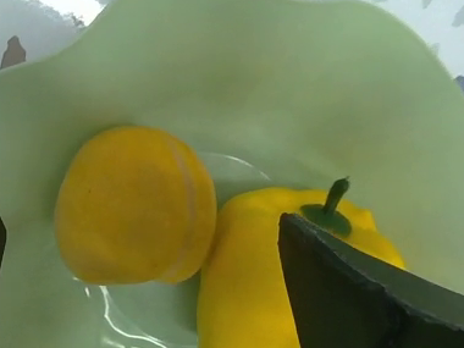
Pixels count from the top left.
Would the lumpy yellow fruit @ (137,202) go between two walls 3 centimeters apart? Return a boolean.
False
what is distance of the lumpy yellow fruit @ (137,202) to the camera
(in centimeters) Just the number.
16.1
